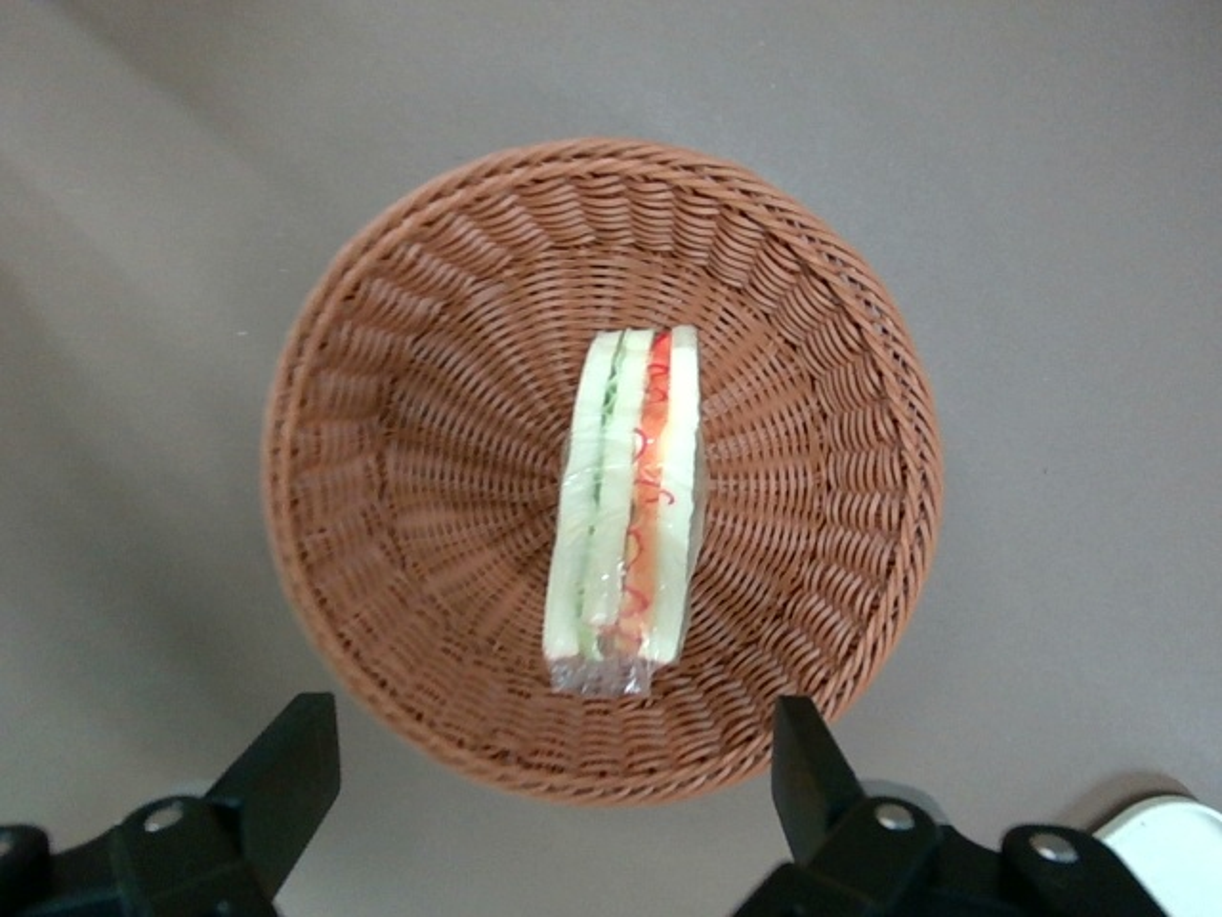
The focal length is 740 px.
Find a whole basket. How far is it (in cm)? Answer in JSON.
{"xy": [430, 367], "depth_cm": 35.7}
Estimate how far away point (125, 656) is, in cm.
40.4
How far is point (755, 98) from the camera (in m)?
0.338
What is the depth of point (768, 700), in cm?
34.1
